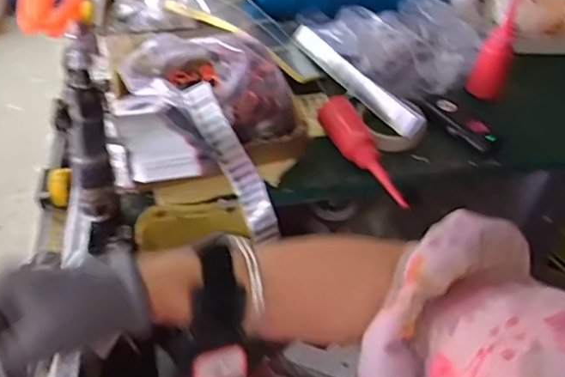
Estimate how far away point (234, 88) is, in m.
0.639
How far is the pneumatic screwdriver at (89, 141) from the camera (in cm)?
56.5
